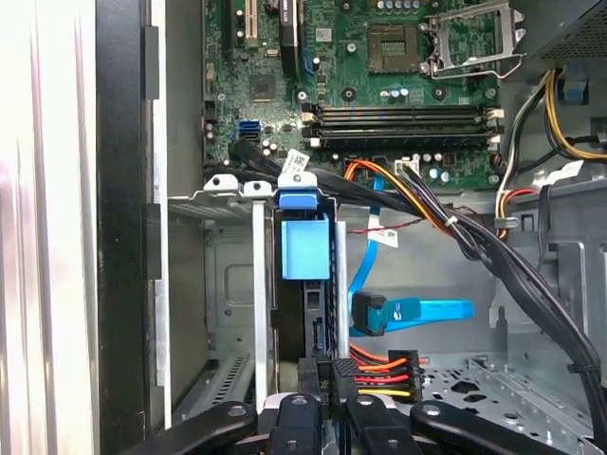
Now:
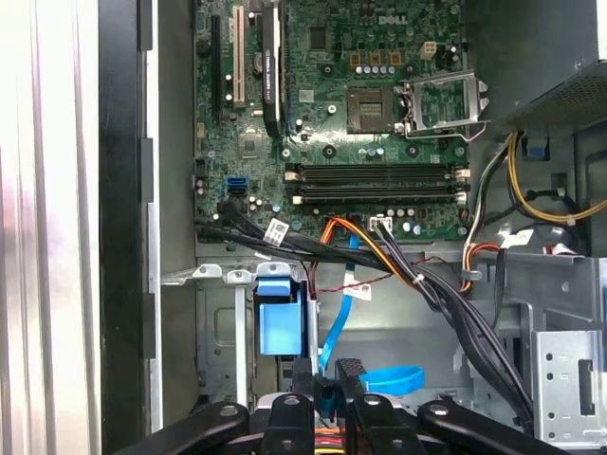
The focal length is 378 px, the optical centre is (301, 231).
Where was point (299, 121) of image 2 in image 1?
[316, 60]
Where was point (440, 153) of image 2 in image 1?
[469, 95]
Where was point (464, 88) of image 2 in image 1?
[495, 25]
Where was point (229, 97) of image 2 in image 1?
[240, 33]
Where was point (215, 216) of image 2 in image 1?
[226, 162]
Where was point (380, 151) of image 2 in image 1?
[404, 92]
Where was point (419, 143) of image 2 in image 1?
[446, 85]
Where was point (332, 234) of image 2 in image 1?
[354, 177]
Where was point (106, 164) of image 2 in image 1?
[105, 51]
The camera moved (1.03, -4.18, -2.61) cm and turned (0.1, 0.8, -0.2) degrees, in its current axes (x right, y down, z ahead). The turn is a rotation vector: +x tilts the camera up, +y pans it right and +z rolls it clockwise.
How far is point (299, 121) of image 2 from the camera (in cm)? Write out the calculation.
Match in image 1: (316, 60)
Lens distortion: small
Corrected for the turn = (316, 60) rotated by (-0.1, -0.8, 0.2) degrees = (311, 61)
Parallax in y = 61 − 121 = -60 px
Pixels from centre = 61 − 231 = -170 px
Depth = (focal length × move down − pixels from centre × move ahead) / parallax = (378 × (-4.18) − (-170) × (-2.61)) / (-60) = (-1580.04 − 443.7) / (-60) = -2023.74 / (-60) = 33.7 cm
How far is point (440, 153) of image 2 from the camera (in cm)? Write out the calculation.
Match in image 1: (469, 95)
Lens distortion: small
Corrected for the turn = (469, 95) rotated by (-0.1, -0.8, 0.2) degrees = (463, 97)
Parallax in y = 97 − 153 = -56 px
Pixels from centre = 97 − 231 = -134 px
Depth = (focal length × move down − pixels from centre × move ahead) / parallax = (378 × (-4.18) − (-134) × (-2.61)) / (-56) = (-1580.04 − 349.74) / (-56) = -1929.78 / (-56) = 34.5 cm
